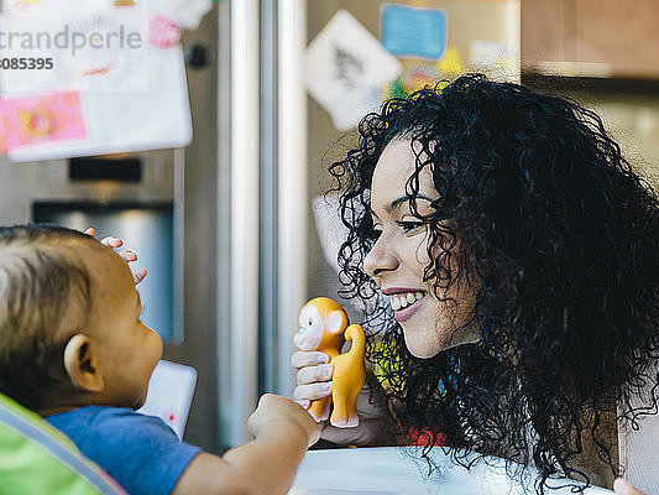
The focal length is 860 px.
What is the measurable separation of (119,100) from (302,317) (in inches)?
26.5

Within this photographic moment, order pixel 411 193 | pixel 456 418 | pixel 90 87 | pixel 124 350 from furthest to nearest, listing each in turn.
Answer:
pixel 90 87 → pixel 456 418 → pixel 411 193 → pixel 124 350

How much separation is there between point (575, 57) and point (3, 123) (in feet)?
4.36

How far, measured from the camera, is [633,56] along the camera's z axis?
219 centimetres

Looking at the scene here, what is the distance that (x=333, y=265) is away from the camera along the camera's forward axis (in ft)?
5.51

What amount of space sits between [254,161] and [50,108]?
0.40 meters

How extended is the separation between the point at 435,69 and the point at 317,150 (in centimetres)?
32

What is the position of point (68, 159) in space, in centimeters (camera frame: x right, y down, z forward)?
(-50, -17, 164)

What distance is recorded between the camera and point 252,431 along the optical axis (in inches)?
30.3

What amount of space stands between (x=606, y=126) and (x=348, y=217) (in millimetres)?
392

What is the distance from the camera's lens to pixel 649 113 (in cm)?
260

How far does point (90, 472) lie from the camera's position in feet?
1.84

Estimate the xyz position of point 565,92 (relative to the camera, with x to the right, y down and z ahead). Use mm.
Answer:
(322, -212, 1175)

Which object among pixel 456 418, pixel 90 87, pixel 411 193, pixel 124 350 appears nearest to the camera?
pixel 124 350

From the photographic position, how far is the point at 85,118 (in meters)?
1.64

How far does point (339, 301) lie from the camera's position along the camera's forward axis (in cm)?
172

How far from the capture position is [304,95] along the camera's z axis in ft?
5.55

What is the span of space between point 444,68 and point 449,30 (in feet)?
0.28

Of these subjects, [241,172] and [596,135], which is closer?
[596,135]

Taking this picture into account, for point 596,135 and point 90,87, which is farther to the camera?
point 90,87

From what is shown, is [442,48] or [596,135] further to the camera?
[442,48]

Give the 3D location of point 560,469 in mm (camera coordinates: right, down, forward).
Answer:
(283, 272, 1053)

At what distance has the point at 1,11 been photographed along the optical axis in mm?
1629
